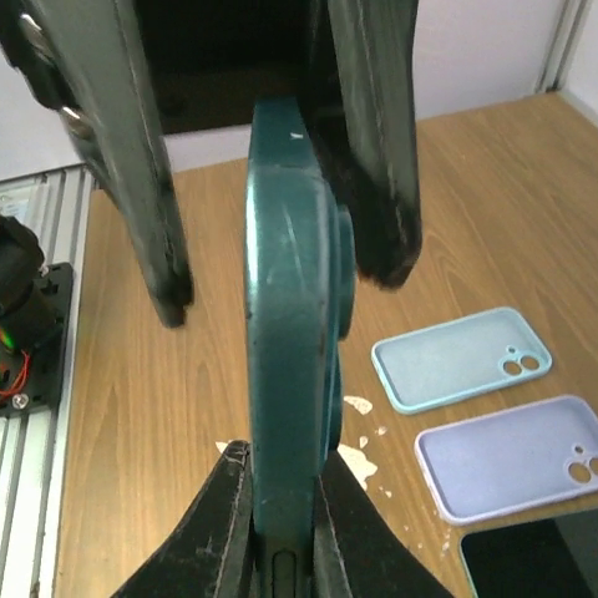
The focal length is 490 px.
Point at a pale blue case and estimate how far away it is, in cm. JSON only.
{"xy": [442, 364], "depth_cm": 45.0}
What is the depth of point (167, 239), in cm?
7.3
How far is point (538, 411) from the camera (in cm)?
40.9
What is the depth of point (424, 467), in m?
0.387
